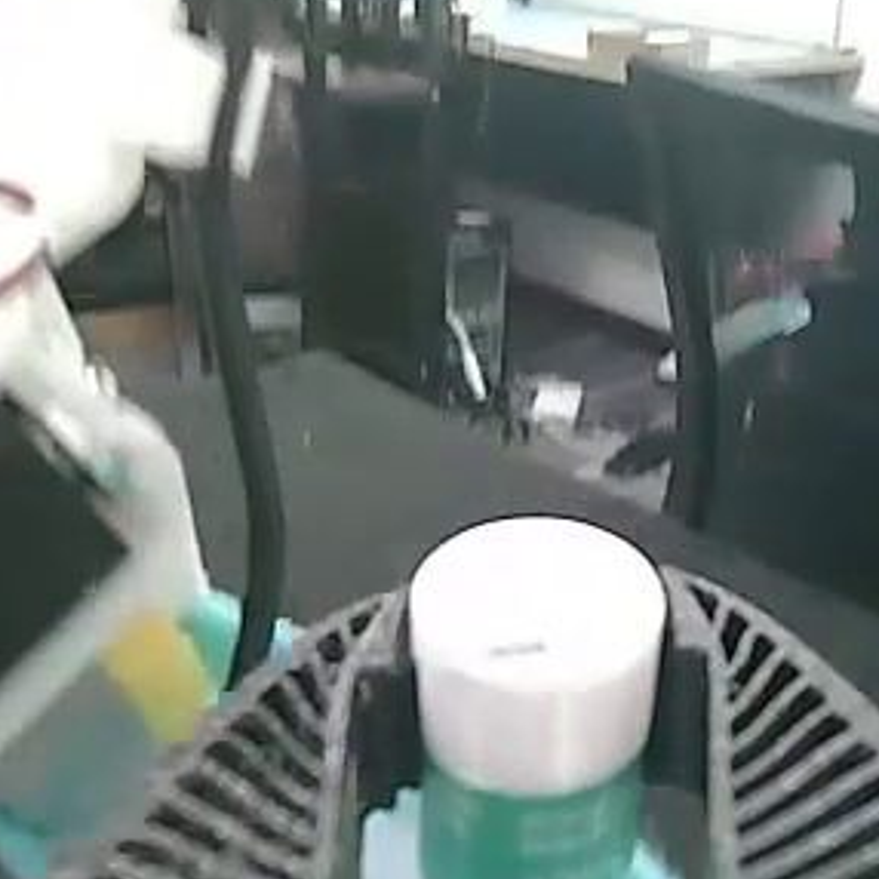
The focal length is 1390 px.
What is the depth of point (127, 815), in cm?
9.2
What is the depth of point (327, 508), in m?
0.574
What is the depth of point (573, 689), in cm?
11.2
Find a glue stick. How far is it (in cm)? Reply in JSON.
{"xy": [536, 613], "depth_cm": 11.8}
